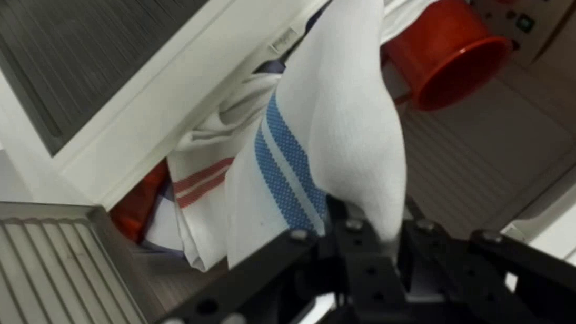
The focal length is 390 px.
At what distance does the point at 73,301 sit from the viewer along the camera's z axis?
23.0 centimetres

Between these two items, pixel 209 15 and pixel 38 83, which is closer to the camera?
pixel 209 15

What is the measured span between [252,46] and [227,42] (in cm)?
1.9

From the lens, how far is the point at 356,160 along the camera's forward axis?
0.472 ft

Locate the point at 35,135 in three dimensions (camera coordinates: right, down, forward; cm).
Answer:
(-20.9, -2.2, 32.6)

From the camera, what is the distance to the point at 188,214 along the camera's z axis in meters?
0.34

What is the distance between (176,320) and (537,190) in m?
0.52

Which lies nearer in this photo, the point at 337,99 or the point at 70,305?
the point at 337,99

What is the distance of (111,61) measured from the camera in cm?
31.4

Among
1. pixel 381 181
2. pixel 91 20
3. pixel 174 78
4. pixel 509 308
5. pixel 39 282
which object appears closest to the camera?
pixel 509 308

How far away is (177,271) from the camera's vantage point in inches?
15.34

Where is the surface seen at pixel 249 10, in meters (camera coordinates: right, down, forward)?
(-0.028, -0.111, 0.285)

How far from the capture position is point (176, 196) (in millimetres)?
325

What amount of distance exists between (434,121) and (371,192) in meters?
0.43

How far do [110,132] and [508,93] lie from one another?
1.584ft

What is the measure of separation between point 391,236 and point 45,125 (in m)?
0.30

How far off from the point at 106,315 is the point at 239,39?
204 mm

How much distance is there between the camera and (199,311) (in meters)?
0.09

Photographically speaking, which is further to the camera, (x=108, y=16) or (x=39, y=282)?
(x=108, y=16)

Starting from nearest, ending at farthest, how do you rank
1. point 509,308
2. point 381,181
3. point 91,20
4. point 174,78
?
point 509,308, point 381,181, point 174,78, point 91,20

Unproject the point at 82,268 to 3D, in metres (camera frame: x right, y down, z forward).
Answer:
(-0.132, 0.068, 0.250)

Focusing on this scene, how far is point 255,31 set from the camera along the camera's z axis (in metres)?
0.28

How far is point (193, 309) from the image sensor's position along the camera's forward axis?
0.09 meters
